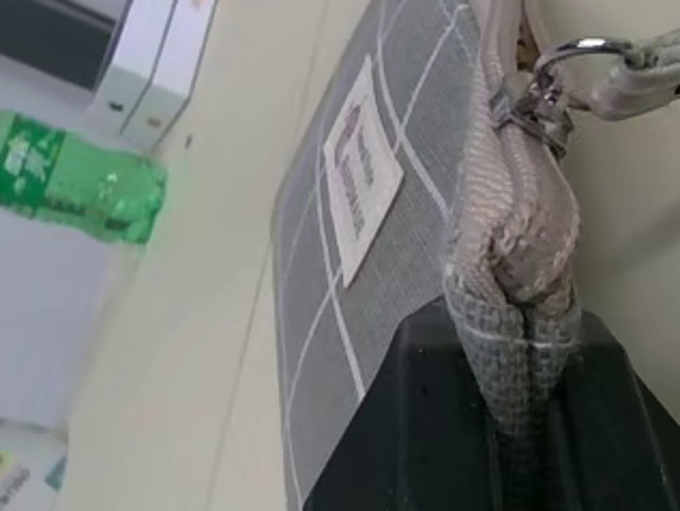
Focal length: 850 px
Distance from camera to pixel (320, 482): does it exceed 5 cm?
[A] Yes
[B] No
A
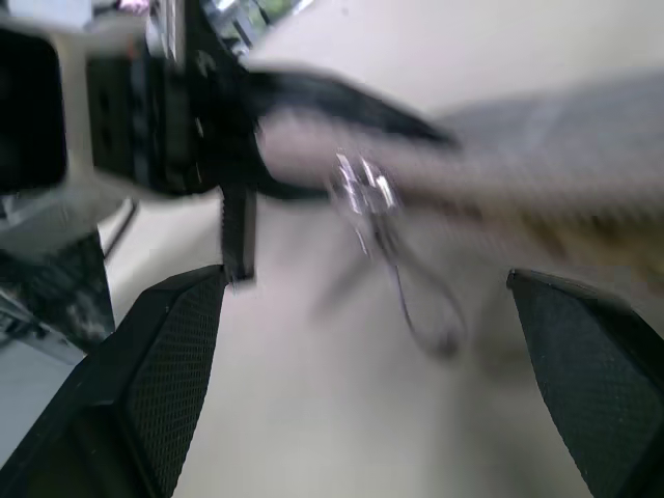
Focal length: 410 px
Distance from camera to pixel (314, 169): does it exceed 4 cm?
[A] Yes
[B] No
A
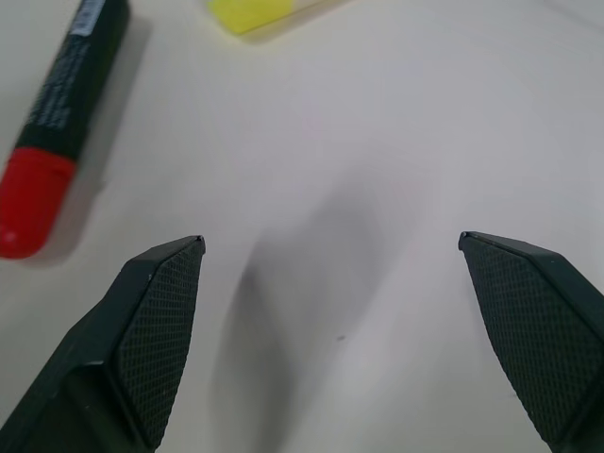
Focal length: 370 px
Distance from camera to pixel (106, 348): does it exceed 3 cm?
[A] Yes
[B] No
A
